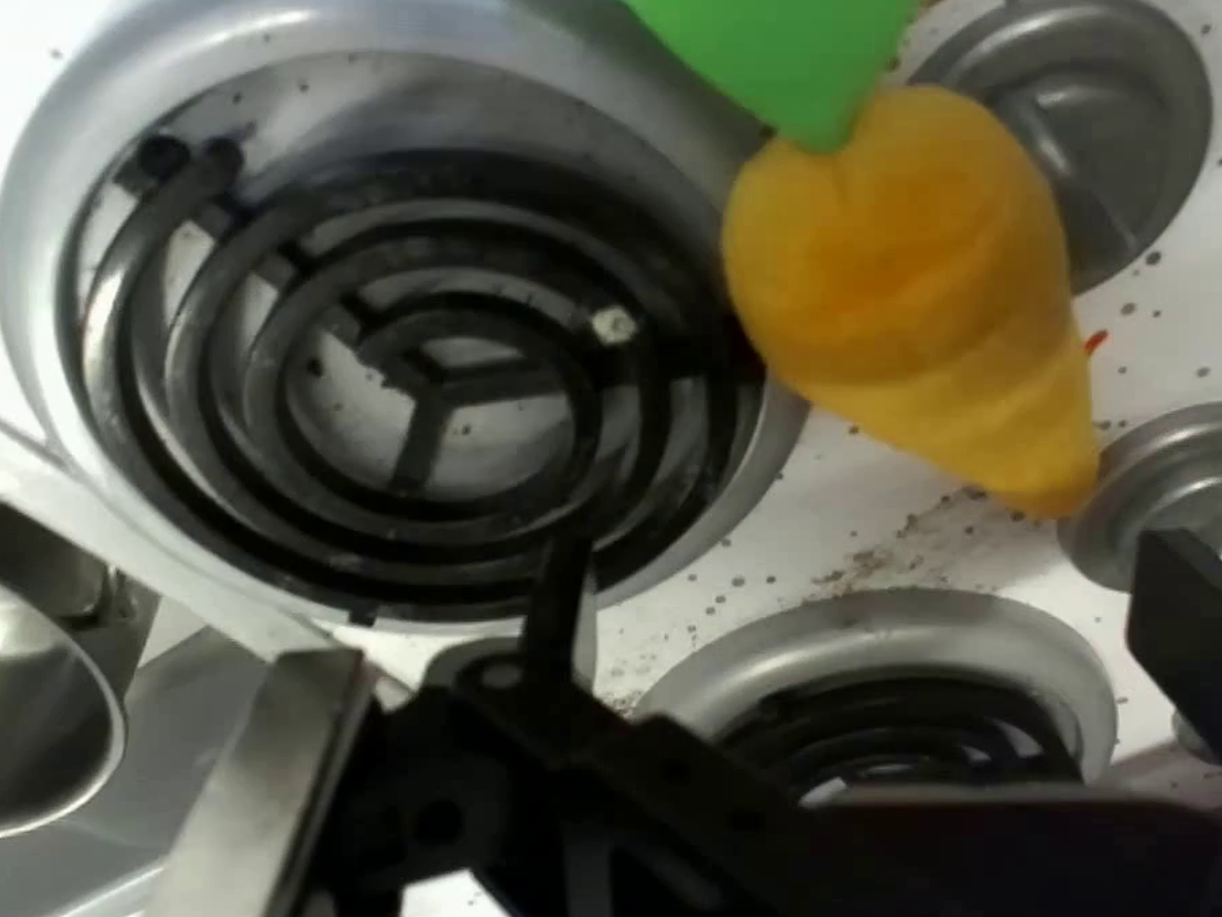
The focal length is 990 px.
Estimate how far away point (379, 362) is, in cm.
17.0
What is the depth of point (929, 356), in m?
0.160
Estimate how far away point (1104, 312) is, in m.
0.189
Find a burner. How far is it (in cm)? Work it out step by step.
Location: (457, 273)
Opposite edges: (81, 370), (756, 400)
Span in the image = sqrt((756 - 81)^2 + (400 - 370)^2) = 676 px
Real span: about 11.5 cm
Distance = focal length * real span / span in the image = 990 * 11.5 / 676 = 16.8 cm
